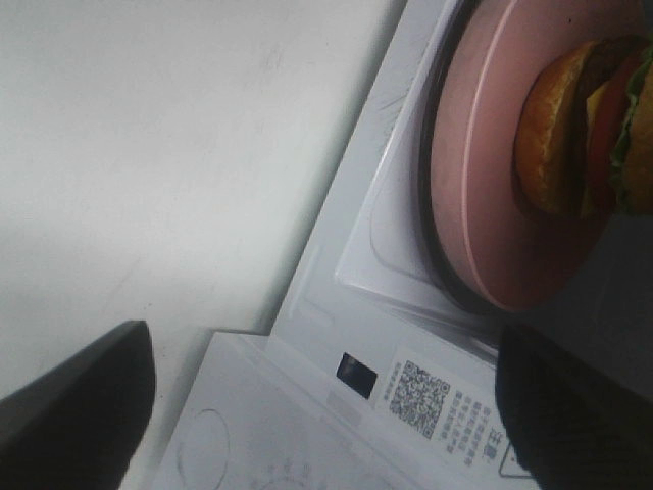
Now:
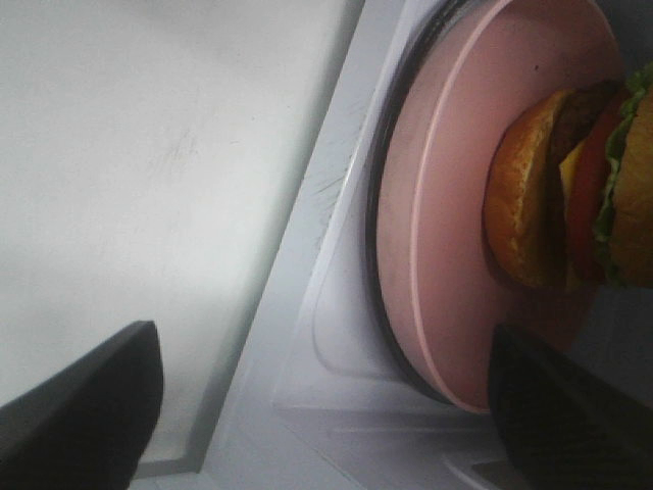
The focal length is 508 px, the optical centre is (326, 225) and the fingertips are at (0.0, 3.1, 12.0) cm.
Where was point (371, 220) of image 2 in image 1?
[427, 133]
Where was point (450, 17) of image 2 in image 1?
out of view
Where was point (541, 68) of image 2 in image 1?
[573, 22]
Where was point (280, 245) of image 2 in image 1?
[344, 154]
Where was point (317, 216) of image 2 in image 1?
[381, 128]
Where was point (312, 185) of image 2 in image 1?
[377, 103]
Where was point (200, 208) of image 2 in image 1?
[280, 117]
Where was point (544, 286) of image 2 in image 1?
[561, 214]
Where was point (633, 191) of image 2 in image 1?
[647, 122]
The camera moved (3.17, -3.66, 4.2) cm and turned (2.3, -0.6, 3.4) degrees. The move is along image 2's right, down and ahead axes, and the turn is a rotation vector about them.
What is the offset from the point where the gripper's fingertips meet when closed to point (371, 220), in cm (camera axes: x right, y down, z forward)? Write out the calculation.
Same point in image 1: (427, 133)
Lens distortion: small
Corrected for the turn = (427, 133) rotated by (-2.3, 0.6, -3.4) degrees = (427, 148)
Disparity in y = 148 − 220 = -72 px
Pixels from centre = 148 − 225 = -77 px
Depth = (focal length × move down − pixels from centre × move ahead) ÷ disparity = (508 × (-3.66) − (-77) × 4.2) ÷ (-72) = (-1859.28 − (-323.4)) ÷ (-72) = -1535.88 ÷ (-72) = 21.3 cm
Right of the camera = (x − centre x) × depth ÷ focal length = (371 − 326) × 21.3 ÷ 508 = 1.9 cm
Down from the camera = (y − centre y) × depth ÷ focal length = (220 − 225) × 21.3 ÷ 508 = -0.2 cm
Offset = (right, down, depth) − fingertips = (1.9, -0.2, 21.3) − (0.0, 3.1, 12.0) = (1.9, -3.3, 9.3) cm
Between the fingers? no
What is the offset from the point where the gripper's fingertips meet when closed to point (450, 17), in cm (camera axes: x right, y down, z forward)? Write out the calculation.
Same point in image 1: out of view, so can't triangulate
Depth by eye ≈ 23.1 cm
Right of the camera = (x − centre x) × depth ÷ focal length = (450 − 326) × 23.1 ÷ 508 = 5.6 cm
Down from the camera = (y − centre y) × depth ÷ focal length = (17 − 225) × 23.1 ÷ 508 = -9.5 cm
Offset = (right, down, depth) − fingertips = (5.6, -9.5, 23.1) − (0.0, 3.1, 12.0) = (5.6, -12.6, 11.1) cm
Between the fingers? no
